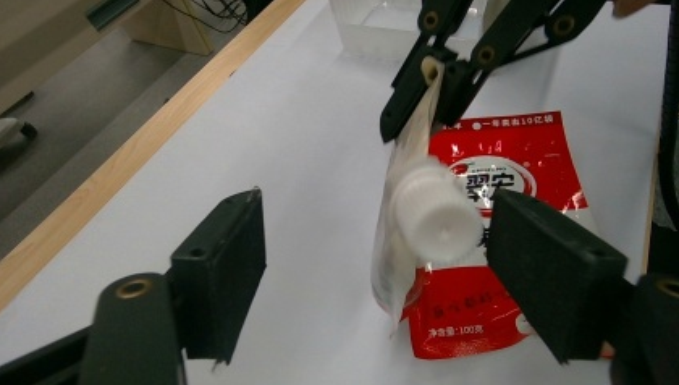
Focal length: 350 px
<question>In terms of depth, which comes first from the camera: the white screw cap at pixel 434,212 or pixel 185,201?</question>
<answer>the white screw cap at pixel 434,212</answer>
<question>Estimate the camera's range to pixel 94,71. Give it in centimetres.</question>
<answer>175.2 centimetres</answer>
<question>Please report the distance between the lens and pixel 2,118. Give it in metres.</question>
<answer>1.591 metres</answer>
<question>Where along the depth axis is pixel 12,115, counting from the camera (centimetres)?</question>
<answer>164.4 centimetres</answer>
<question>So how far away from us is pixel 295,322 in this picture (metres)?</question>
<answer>0.288 metres</answer>
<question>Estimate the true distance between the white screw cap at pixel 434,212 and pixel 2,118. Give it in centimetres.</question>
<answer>218.8 centimetres</answer>
